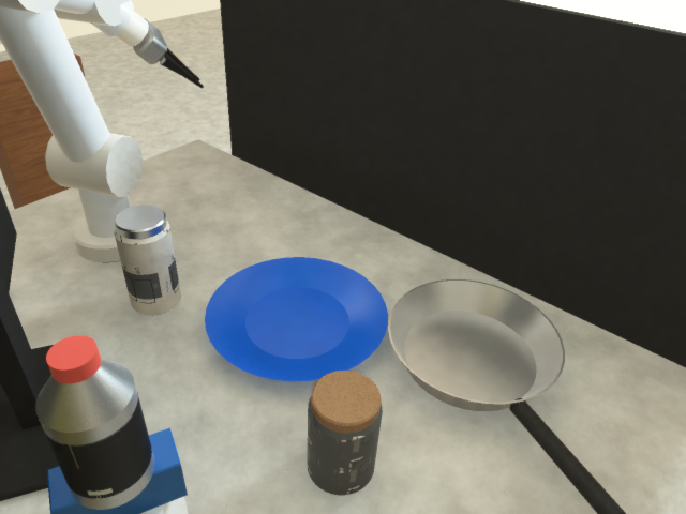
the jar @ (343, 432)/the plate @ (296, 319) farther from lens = plate
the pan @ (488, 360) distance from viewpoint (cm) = 78.7
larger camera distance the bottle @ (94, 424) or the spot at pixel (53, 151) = spot at pixel (53, 151)
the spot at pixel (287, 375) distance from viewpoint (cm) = 72.9
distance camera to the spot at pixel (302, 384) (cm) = 74.1
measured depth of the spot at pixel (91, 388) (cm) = 35.9
